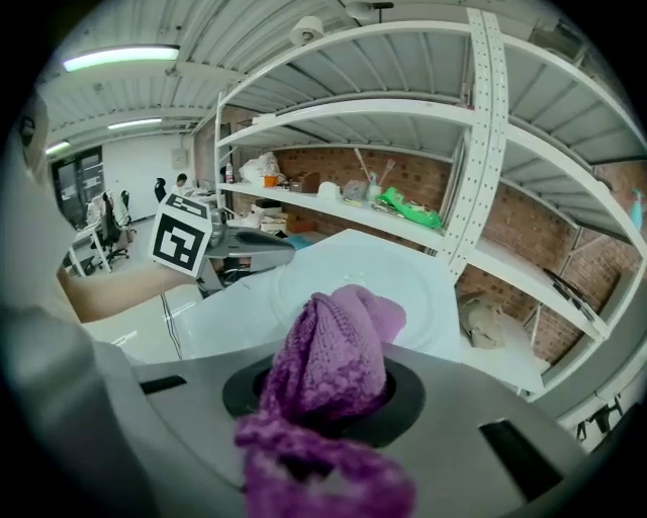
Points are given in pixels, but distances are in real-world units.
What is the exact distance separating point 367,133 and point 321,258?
3.136 feet

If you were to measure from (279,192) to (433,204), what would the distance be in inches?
39.82

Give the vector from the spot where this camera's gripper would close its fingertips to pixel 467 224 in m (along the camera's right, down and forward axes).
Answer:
(0.441, -0.166, 0.260)

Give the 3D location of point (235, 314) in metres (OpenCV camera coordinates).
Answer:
(-0.097, 0.056, 0.142)

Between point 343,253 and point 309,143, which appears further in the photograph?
point 309,143

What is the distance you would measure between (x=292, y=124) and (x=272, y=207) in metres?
0.94

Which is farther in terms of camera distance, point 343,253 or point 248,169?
point 248,169

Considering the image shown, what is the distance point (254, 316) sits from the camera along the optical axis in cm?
14.4

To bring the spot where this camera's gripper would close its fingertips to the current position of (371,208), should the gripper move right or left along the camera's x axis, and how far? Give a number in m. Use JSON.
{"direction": "right", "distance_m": 0.195}

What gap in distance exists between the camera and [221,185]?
124.1cm

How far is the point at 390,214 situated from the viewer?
57.3 centimetres

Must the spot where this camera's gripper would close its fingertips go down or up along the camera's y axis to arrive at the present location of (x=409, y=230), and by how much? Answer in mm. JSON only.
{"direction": "up", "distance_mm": 158}

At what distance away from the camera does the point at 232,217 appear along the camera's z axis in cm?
212.9

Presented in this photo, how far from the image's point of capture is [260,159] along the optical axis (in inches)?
48.96

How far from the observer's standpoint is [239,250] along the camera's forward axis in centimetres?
17.7

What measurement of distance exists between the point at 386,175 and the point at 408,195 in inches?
8.86

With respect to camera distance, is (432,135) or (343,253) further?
(432,135)

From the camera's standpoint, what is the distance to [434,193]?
87.2cm

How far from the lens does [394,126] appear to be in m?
0.57

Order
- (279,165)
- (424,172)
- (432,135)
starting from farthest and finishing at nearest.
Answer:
(279,165) > (424,172) > (432,135)

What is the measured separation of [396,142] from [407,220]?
2.224ft

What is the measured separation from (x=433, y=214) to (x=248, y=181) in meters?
1.58

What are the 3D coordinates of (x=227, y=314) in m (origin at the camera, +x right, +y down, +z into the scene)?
(-0.106, 0.057, 0.141)

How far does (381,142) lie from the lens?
870mm

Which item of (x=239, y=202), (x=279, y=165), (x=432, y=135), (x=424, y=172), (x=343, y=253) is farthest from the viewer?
(x=239, y=202)

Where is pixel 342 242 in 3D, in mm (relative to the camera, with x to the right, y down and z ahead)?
(36, -44, 361)

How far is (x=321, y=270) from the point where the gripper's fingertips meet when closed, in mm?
122
